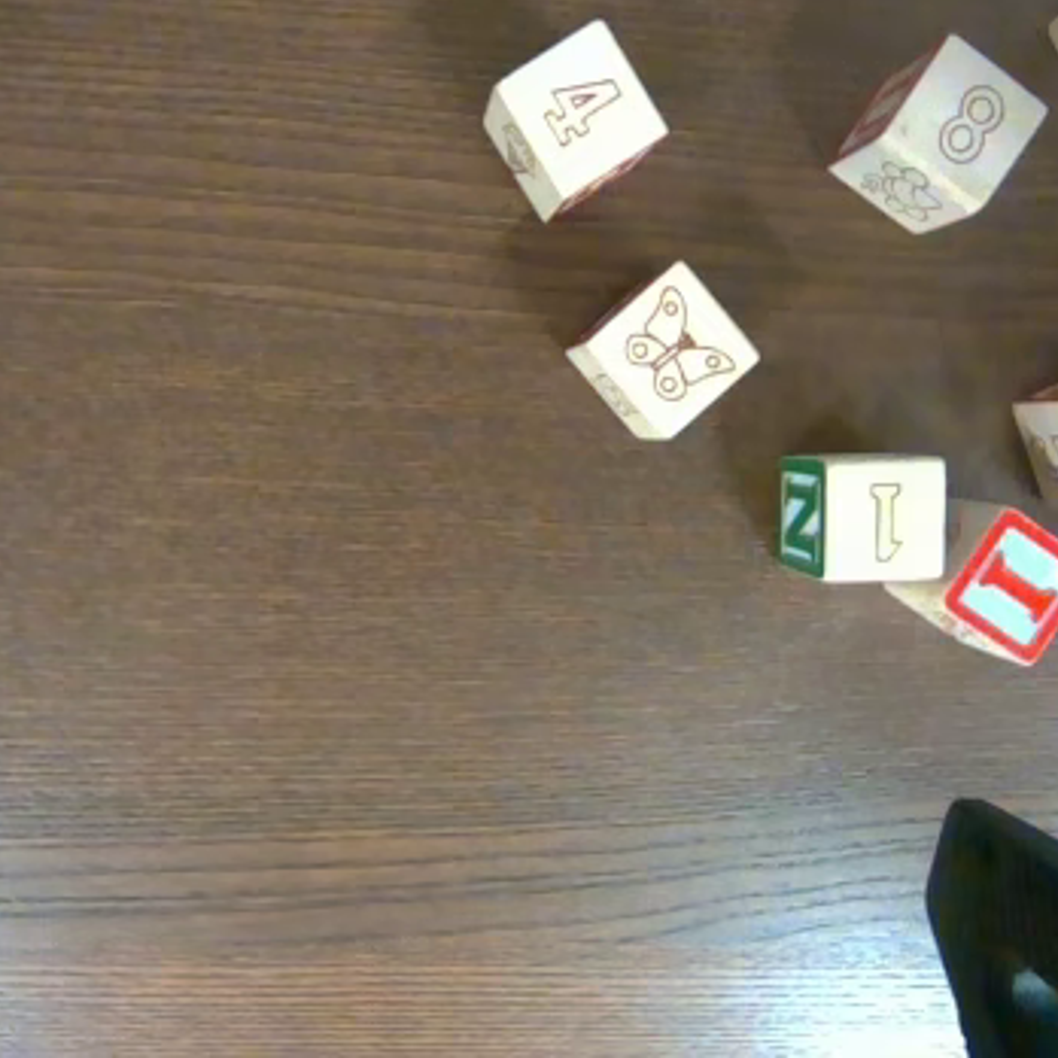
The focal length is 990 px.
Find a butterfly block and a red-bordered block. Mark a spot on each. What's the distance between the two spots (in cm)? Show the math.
Butterfly block: pixel (950, 120), depth ≈ 23.1 cm
Red-bordered block: pixel (1023, 582), depth ≈ 24.2 cm
Gap across the image ≈ 11.2 cm
Depth gap = 24.2 − 23.1 = 1.1 cm
Total distance = √(gap across the image² + depth gap²) = √(11.2² + 1.1²) = 11.3 cm
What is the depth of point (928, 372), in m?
0.27
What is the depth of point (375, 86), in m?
0.25
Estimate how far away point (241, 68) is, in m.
0.25
